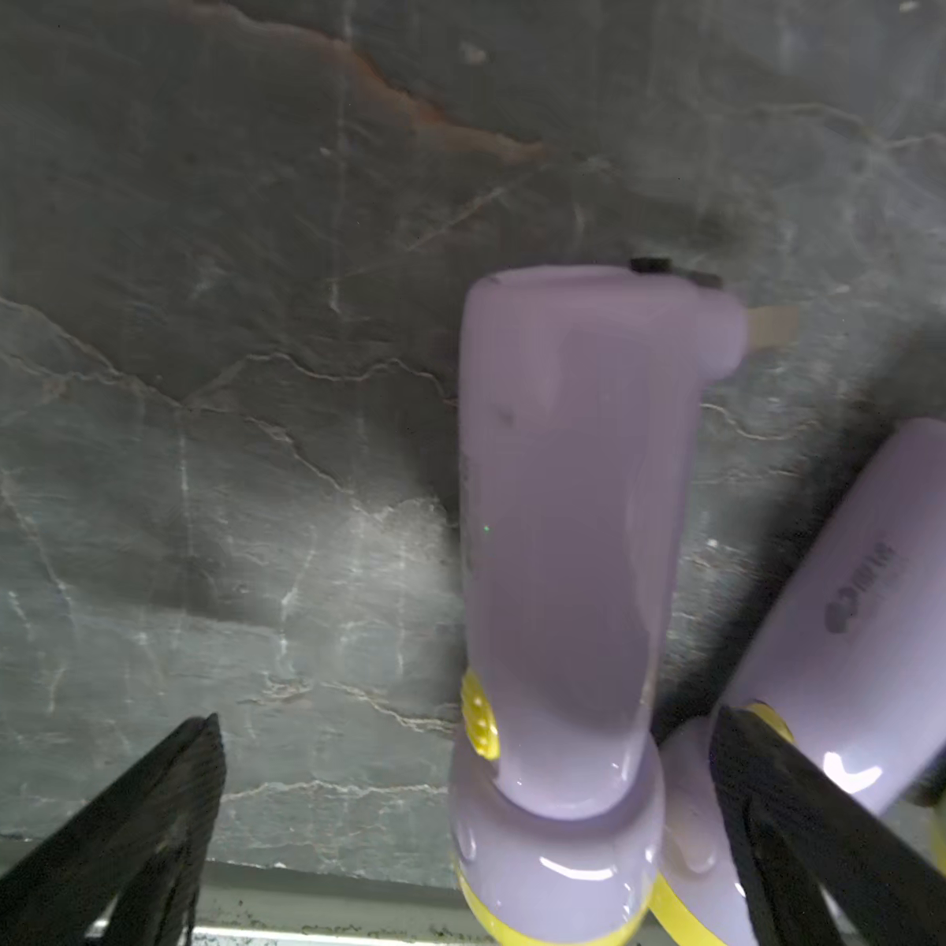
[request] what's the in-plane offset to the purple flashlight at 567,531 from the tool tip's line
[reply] Right 0.014 metres; up 0.042 metres.
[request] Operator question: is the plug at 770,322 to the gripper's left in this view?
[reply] No.
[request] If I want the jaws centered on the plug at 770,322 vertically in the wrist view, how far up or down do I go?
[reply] Up 0.062 metres.
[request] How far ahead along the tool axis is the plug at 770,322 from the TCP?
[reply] 0.041 metres.
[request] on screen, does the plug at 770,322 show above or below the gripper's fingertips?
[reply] Above.
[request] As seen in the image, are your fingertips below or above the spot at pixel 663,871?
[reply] Above.
